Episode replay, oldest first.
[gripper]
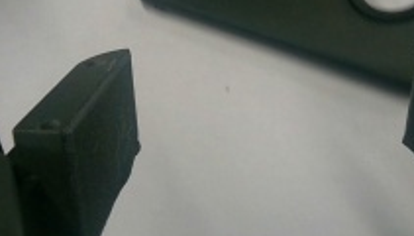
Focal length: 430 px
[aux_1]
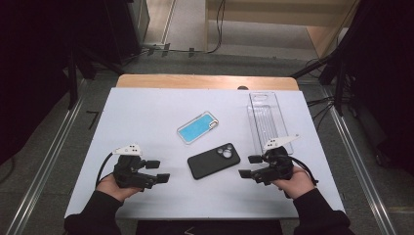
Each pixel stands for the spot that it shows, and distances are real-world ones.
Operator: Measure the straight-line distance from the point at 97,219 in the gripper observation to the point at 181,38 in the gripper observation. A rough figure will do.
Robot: It's about 15 cm.
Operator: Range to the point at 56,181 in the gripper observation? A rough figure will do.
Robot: Close to 7 cm.
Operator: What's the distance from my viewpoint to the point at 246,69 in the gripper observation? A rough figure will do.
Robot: Roughly 19 cm.
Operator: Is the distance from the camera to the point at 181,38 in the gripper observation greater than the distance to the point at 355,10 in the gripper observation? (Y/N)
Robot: Y
